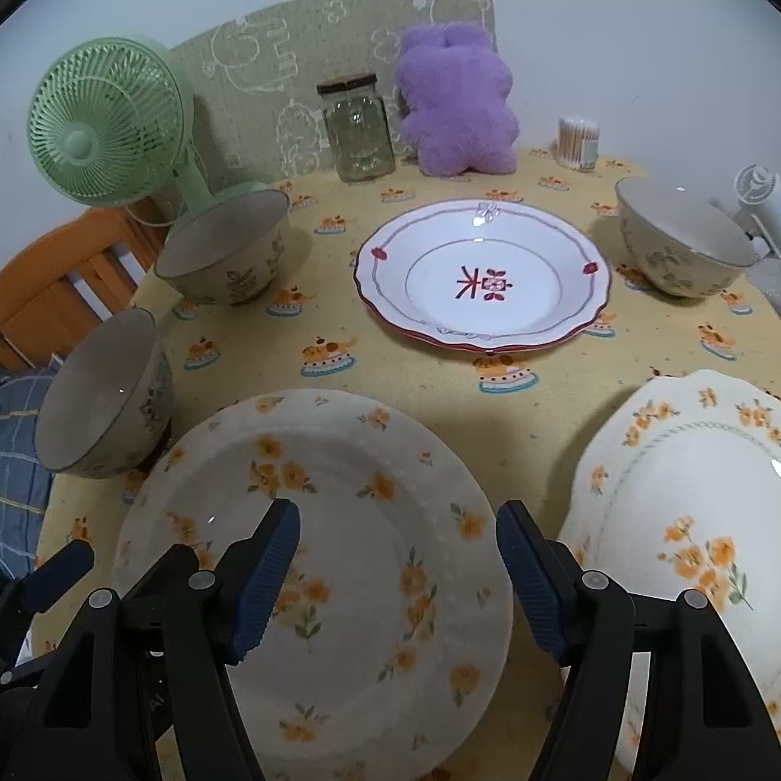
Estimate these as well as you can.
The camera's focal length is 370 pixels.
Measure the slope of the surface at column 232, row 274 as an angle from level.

73 degrees.

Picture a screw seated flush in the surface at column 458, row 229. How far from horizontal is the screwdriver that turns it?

43 degrees.

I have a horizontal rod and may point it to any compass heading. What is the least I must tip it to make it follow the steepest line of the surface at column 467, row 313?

1 degree.

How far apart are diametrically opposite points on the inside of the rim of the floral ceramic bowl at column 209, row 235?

0.115 m.

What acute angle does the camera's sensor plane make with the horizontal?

36 degrees.

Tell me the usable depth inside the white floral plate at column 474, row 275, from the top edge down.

0.027 m.

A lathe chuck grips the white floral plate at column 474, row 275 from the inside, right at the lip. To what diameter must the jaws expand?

0.161 m.

